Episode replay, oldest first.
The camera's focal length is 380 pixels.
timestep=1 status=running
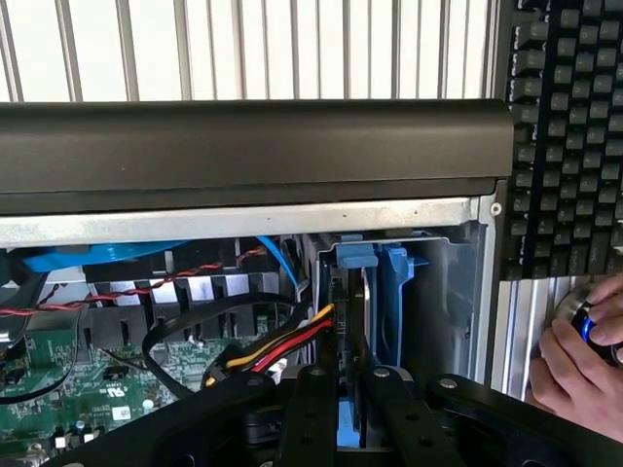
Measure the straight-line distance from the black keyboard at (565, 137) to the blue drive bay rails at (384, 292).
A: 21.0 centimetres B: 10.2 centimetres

A

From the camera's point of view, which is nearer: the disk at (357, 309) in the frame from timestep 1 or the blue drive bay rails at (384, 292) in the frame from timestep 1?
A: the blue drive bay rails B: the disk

B

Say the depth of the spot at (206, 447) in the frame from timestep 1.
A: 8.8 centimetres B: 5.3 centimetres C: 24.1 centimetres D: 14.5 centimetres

A

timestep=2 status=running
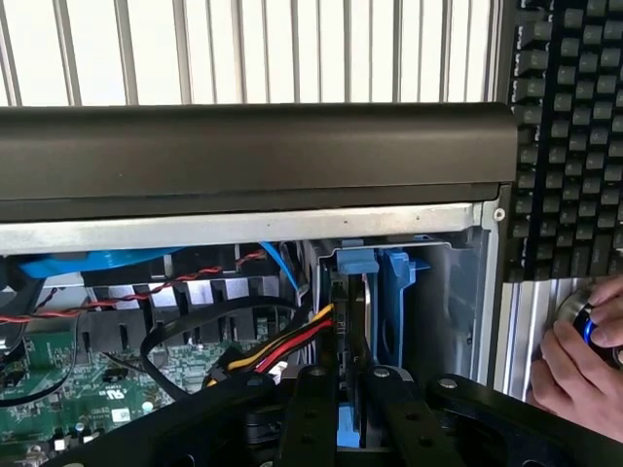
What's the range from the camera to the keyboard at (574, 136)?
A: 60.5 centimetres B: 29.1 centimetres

B

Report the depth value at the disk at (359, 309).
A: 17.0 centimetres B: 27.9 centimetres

A

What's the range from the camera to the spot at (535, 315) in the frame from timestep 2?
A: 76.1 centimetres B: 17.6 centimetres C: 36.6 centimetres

C

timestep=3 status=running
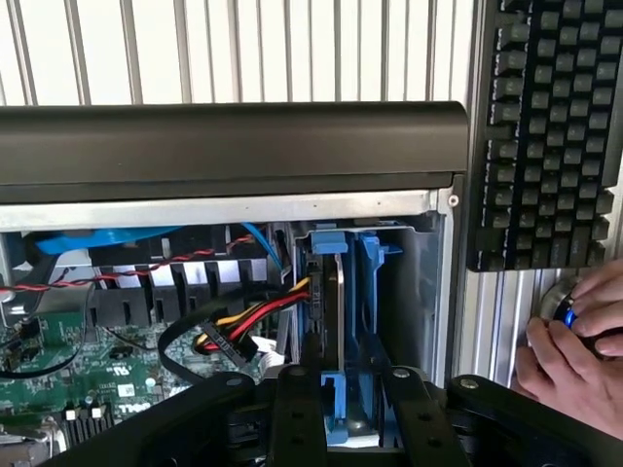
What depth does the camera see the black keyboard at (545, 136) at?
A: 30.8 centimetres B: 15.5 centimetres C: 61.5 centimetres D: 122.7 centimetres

A

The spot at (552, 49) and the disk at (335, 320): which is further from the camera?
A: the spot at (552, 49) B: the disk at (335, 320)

A

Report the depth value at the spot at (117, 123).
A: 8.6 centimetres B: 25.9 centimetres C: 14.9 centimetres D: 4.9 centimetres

C

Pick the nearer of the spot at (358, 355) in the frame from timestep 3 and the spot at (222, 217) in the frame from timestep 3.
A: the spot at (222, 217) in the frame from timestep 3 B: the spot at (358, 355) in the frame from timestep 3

A

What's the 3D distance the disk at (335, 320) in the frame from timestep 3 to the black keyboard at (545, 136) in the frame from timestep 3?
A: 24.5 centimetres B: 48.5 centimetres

A

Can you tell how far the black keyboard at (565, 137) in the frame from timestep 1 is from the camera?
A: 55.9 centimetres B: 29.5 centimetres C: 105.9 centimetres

B

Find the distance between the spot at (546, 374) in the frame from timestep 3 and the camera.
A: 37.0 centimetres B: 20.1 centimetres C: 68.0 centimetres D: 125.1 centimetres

A

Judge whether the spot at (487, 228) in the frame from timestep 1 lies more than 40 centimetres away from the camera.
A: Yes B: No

B

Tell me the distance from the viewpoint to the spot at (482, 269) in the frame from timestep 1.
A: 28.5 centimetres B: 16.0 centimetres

B

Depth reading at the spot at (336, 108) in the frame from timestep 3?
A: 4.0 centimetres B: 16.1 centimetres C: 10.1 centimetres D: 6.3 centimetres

B

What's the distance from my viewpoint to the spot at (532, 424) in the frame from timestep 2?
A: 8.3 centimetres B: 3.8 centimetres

A

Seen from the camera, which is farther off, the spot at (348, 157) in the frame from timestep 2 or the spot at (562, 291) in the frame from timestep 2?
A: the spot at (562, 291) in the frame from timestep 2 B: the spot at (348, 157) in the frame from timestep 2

A

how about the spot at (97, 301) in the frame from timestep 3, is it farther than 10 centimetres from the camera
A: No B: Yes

B

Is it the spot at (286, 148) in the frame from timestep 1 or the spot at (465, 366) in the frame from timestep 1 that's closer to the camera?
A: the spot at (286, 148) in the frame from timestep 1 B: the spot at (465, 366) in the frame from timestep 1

A

